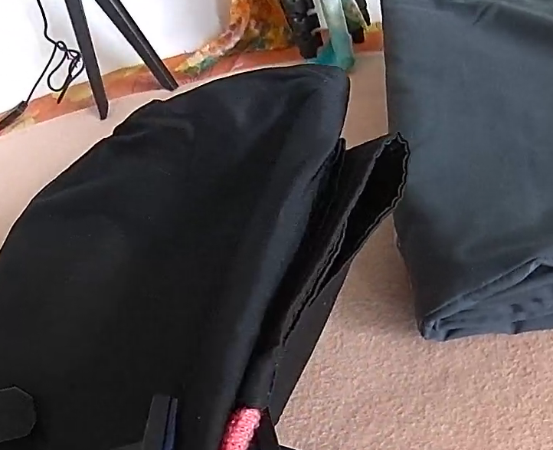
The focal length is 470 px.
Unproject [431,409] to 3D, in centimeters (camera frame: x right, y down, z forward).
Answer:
(7.2, 7.9, 19.4)

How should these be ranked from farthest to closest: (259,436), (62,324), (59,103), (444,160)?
(59,103) > (444,160) > (62,324) > (259,436)

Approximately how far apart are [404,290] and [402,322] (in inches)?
0.73

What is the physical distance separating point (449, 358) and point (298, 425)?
0.256ft

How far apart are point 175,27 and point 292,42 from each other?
147 millimetres

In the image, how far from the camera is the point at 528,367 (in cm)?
19.2

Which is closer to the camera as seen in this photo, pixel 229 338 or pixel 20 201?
pixel 229 338

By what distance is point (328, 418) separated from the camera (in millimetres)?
204

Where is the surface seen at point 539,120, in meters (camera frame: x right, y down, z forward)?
(0.134, -0.056, 0.211)

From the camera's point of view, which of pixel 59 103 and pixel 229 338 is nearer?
pixel 229 338

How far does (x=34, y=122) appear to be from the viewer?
0.54 metres

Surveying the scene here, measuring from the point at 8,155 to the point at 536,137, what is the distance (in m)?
0.54

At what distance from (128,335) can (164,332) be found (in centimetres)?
1.6

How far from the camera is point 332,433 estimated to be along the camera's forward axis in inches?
7.80

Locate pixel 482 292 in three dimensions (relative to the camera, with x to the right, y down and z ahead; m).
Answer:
(0.080, 0.023, 0.169)

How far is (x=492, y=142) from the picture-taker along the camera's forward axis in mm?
214

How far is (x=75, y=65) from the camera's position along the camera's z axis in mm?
550

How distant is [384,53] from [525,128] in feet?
0.33

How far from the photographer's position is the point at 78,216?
0.19 m

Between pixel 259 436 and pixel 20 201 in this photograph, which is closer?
pixel 259 436

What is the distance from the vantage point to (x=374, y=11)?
45.0 cm

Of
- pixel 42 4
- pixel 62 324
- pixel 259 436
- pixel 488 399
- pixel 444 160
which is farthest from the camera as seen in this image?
pixel 42 4

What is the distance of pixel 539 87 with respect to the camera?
0.22 meters
